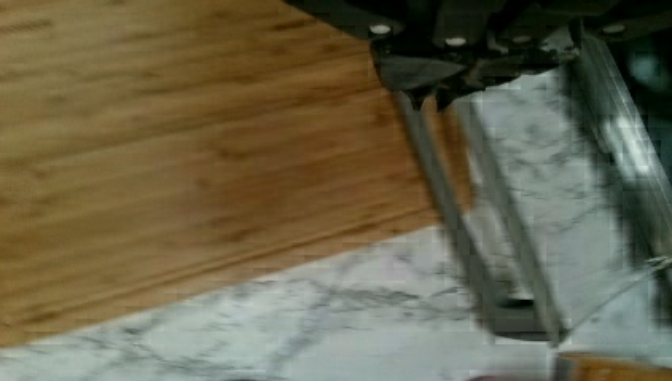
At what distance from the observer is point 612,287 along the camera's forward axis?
47.1cm

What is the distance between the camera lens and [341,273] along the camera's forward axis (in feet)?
1.400

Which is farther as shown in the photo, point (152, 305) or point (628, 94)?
point (628, 94)

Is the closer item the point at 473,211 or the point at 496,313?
the point at 496,313

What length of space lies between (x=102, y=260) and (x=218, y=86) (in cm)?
16.8

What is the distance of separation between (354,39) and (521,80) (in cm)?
17.9

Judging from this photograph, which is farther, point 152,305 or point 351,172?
point 351,172

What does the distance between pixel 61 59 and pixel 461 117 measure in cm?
33.3

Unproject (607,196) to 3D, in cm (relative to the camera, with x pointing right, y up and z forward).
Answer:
(27.0, -0.6, 48.7)

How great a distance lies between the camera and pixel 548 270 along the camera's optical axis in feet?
1.518

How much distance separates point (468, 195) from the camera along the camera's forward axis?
1.448 ft

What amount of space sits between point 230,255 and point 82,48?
21.3 centimetres

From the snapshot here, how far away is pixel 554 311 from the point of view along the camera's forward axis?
369mm

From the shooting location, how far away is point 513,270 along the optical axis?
17.92 inches

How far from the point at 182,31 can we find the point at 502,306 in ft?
1.165

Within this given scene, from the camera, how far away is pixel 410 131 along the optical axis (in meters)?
0.436

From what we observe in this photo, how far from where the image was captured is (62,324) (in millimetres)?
372

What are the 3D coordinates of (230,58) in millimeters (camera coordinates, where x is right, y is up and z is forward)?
(-92, 115, 429)

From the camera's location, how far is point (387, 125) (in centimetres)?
44.0

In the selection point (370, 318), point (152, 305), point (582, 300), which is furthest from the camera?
point (582, 300)

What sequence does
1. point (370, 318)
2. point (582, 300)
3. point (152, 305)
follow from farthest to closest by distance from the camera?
point (582, 300) > point (370, 318) > point (152, 305)

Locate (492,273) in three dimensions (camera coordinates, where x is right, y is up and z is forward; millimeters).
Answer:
(144, -76, 451)

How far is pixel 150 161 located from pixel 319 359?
0.213 metres
